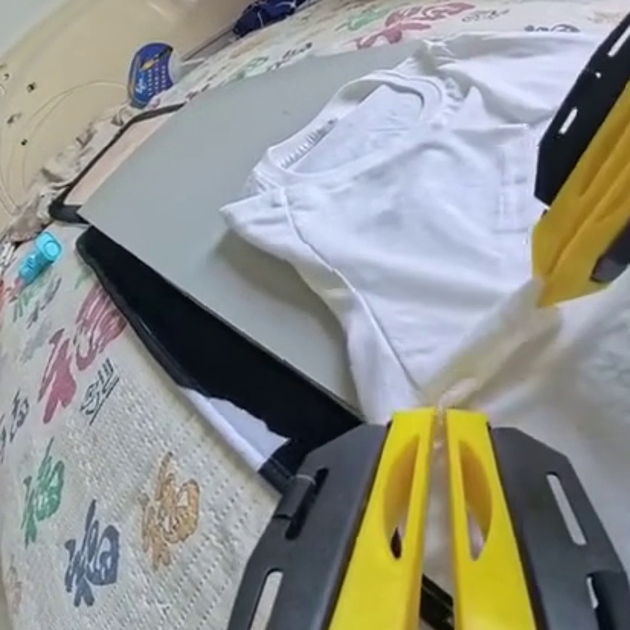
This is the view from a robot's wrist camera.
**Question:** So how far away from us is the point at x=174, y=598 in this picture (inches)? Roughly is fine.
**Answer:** That's 13 in.

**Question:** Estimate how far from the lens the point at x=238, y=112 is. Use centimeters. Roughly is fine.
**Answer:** 109 cm, roughly.

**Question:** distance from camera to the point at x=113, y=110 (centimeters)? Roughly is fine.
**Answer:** I'd say 224 cm.

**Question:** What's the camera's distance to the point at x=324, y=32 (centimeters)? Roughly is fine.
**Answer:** The point at x=324, y=32 sits about 138 cm away.

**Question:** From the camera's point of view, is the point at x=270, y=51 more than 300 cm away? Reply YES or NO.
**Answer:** NO

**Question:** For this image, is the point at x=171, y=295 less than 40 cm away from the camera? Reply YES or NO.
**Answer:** NO

